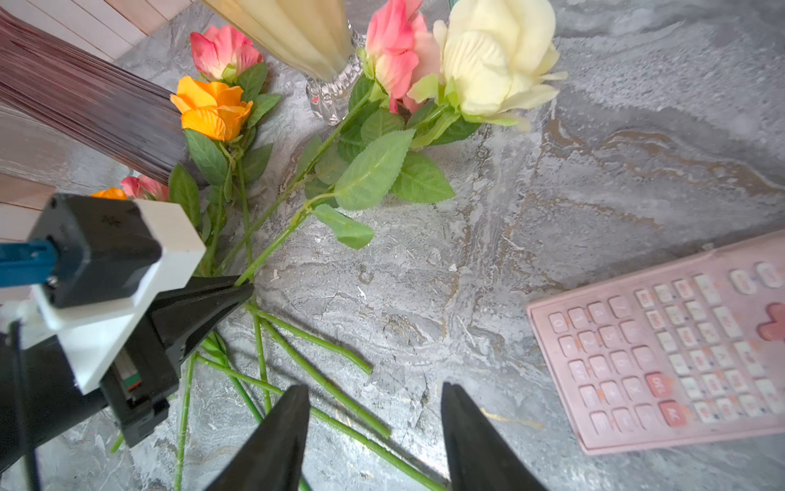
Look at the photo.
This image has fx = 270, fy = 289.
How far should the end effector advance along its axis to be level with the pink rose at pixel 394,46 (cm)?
17.7 cm
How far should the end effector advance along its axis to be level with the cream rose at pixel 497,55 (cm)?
11.3 cm
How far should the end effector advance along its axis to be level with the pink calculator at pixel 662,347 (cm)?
4.9 cm
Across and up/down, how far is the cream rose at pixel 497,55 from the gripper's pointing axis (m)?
0.064 m to the right / 0.106 m up
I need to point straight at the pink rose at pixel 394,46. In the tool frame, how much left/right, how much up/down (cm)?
1.1 cm to the right / 11.8 cm up
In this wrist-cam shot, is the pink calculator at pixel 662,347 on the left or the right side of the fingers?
Right
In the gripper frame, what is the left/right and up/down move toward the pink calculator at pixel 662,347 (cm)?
15.6 cm to the right / 2.7 cm down
